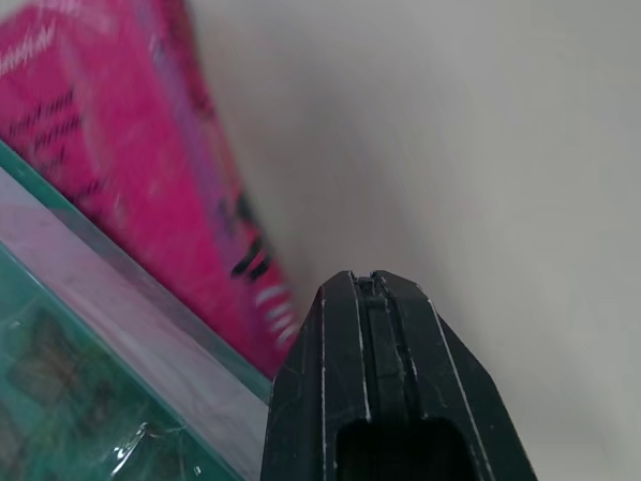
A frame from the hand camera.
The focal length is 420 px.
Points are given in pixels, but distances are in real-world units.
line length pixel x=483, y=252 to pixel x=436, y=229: 14 mm
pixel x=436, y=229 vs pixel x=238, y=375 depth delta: 26 mm
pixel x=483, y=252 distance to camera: 115 mm
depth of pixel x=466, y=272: 116 mm
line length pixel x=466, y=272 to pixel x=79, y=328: 99 mm
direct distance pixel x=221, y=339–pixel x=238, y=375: 10 mm
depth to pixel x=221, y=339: 99 mm
